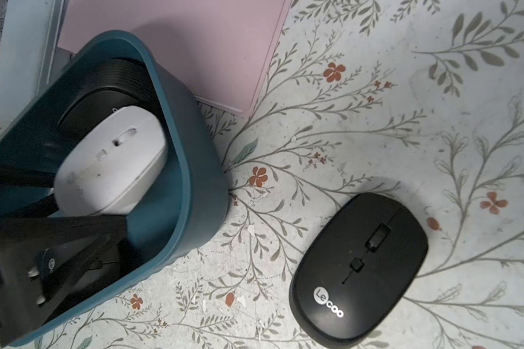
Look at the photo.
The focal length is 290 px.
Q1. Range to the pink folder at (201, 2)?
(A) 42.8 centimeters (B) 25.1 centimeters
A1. (B)

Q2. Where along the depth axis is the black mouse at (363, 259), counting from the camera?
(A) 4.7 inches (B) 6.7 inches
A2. (B)

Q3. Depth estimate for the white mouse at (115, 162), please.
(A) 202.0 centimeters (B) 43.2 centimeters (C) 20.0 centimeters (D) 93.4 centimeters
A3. (C)

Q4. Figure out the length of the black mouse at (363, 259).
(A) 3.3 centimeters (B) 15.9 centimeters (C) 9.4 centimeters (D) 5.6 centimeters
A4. (C)

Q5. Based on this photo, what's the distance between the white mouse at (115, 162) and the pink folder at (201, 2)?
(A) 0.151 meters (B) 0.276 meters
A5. (A)

